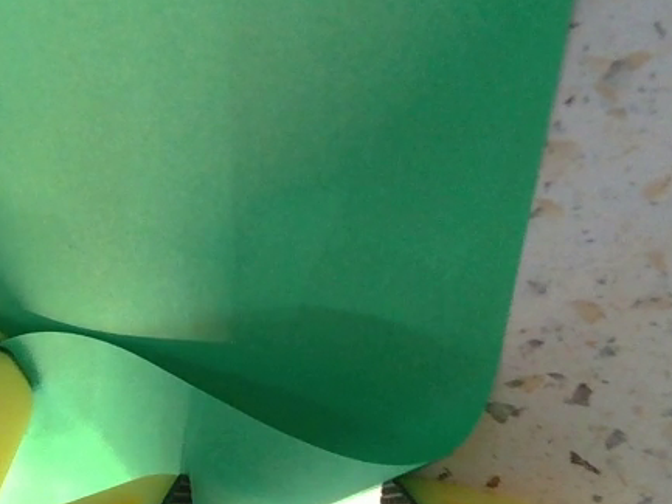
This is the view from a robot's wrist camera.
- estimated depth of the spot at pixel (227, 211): 8.1 centimeters
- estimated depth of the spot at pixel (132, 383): 9.5 centimeters
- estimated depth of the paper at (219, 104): 7.6 centimeters
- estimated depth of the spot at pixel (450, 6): 6.4 centimeters
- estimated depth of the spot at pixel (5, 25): 8.1 centimeters
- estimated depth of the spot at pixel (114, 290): 9.2 centimeters
